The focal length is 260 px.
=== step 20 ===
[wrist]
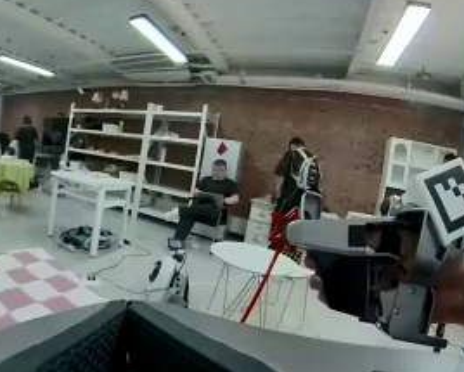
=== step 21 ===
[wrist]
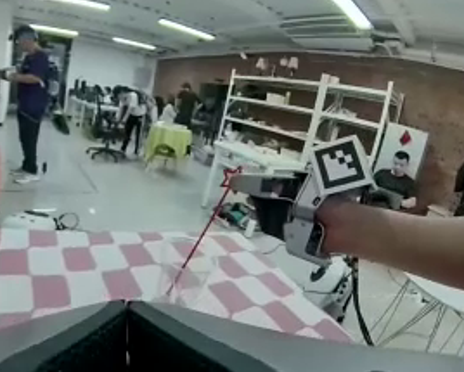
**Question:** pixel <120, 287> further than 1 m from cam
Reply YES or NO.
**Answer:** NO

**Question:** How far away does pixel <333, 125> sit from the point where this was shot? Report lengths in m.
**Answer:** 4.18

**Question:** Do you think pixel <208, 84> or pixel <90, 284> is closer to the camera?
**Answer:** pixel <90, 284>

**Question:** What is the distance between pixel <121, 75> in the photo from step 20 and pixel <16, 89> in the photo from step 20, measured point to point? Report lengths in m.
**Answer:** 2.83

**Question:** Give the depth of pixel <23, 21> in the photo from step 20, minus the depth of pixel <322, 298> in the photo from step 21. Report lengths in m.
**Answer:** 0.57

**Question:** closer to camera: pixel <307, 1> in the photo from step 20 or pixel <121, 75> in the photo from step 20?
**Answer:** pixel <307, 1> in the photo from step 20

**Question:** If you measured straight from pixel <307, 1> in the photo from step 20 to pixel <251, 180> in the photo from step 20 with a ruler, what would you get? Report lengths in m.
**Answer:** 2.67

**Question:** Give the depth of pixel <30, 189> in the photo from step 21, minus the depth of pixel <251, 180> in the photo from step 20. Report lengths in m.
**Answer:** -2.33

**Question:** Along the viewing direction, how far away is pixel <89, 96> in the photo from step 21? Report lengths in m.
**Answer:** 4.38

